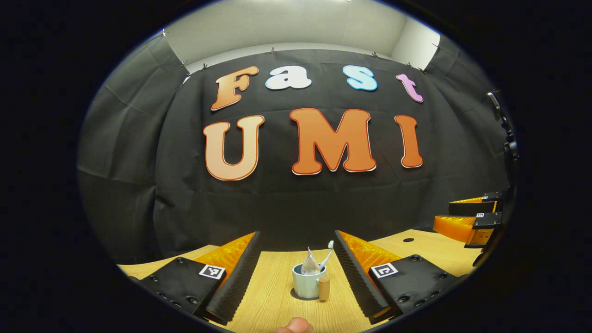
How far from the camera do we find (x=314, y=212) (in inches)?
22.62

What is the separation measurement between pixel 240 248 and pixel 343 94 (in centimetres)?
79.3

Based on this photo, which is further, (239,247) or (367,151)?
(367,151)

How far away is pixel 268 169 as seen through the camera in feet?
1.944

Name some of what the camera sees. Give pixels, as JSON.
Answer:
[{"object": "counter", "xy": [277, 300]}]

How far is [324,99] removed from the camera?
24.92 inches

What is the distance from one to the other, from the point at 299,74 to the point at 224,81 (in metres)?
0.462

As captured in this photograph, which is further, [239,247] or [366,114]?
[366,114]

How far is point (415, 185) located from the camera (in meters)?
0.567

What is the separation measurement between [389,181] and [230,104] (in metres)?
0.894

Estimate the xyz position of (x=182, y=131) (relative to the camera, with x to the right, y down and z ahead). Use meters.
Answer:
(-0.605, -0.231, 0.582)

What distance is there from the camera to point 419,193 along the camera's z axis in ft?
1.847

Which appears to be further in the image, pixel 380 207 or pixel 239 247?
pixel 380 207

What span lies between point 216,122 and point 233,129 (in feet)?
0.417

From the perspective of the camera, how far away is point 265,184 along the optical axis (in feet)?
1.916

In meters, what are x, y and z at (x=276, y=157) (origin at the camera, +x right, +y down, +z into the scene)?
(-0.085, -0.059, 0.599)

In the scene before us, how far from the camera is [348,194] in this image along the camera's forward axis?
582 mm

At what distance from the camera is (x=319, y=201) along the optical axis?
0.579m
